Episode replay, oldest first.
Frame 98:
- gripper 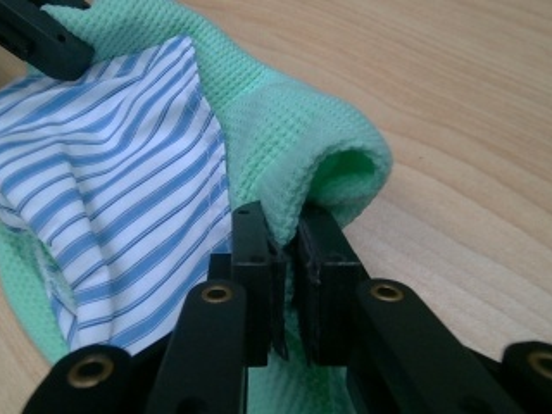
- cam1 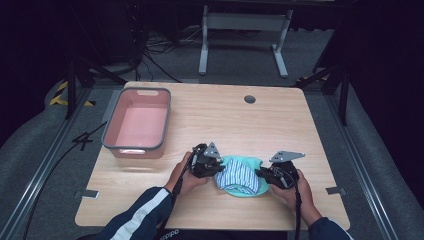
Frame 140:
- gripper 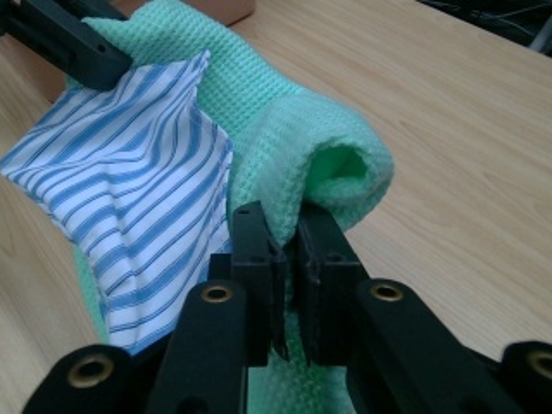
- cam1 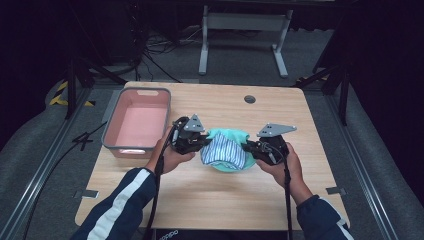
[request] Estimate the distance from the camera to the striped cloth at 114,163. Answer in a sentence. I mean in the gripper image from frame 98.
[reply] From the look of it, the striped cloth at 114,163 is 13.7 centimeters from the camera.
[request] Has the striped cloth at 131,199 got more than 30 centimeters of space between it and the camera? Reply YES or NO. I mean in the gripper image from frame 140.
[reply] NO
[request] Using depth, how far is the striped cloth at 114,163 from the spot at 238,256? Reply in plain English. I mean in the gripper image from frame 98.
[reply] Straight-line distance, the striped cloth at 114,163 to the spot at 238,256: 8.6 centimeters.
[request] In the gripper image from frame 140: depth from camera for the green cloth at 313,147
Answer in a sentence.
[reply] The distance from the camera to the green cloth at 313,147 is 8.9 centimeters.
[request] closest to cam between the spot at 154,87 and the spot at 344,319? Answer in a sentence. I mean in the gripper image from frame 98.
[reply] Measured from the camera, the closer of the spot at 154,87 and the spot at 344,319 is the spot at 344,319.
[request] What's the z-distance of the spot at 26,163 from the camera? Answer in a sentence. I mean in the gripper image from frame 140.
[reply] Measured from the camera, the spot at 26,163 is 13.2 centimeters away.
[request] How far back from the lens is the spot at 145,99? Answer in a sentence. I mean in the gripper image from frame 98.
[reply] The spot at 145,99 lies at roughly 14.2 centimeters from the camera.
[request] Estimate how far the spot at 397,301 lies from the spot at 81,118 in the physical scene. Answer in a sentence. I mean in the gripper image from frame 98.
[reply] The vector from the spot at 81,118 to the spot at 397,301 has a length of 13.4 centimeters.
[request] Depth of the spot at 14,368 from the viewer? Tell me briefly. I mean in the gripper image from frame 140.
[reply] The spot at 14,368 is at a depth of 19.7 centimeters.
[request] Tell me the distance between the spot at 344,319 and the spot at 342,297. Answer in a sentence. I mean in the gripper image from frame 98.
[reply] The spot at 344,319 and the spot at 342,297 sit about 0.5 centimeters from each other.
